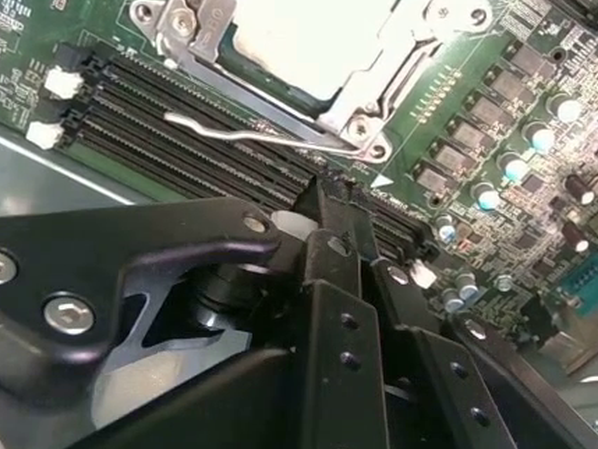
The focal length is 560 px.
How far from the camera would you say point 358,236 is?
136 mm

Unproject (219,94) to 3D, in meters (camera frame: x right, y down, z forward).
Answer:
(-0.028, -0.046, 0.195)

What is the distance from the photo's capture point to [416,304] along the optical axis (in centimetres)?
11.7

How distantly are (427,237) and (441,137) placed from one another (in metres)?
0.04

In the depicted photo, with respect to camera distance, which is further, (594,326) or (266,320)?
(594,326)

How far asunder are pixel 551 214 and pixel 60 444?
0.20 metres

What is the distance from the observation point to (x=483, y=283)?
0.781 ft

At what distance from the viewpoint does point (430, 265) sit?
212 millimetres

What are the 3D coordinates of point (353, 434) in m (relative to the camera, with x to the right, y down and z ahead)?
(0.007, 0.026, 0.068)

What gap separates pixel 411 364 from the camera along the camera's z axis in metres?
0.10

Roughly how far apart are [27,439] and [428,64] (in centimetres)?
16.7

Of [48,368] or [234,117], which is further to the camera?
[234,117]

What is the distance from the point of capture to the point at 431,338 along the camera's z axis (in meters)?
0.10

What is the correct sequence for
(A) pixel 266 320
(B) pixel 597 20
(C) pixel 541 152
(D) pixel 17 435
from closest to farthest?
(D) pixel 17 435
(A) pixel 266 320
(B) pixel 597 20
(C) pixel 541 152

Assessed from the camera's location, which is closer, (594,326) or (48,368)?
(48,368)

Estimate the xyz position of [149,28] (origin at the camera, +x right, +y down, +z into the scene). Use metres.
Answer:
(-0.049, -0.064, 0.183)

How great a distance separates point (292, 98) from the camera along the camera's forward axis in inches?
7.60

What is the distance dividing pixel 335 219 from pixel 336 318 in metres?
0.05

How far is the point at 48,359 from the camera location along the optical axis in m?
0.06

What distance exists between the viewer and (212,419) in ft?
0.23

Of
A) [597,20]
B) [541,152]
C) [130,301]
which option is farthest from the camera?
[541,152]

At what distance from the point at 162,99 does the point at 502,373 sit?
0.14 metres
